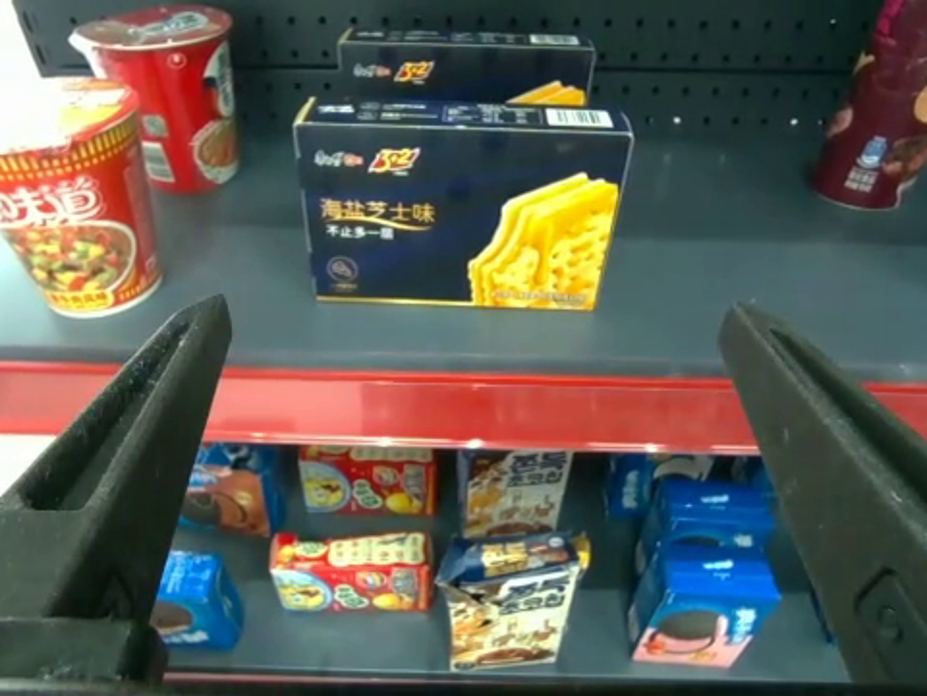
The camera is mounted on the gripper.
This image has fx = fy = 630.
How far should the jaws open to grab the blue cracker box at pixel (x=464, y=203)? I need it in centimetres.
approx. 10.1 cm
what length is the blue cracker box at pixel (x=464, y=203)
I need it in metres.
approx. 0.153 m
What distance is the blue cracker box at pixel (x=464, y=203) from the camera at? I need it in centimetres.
approx. 30.4 cm
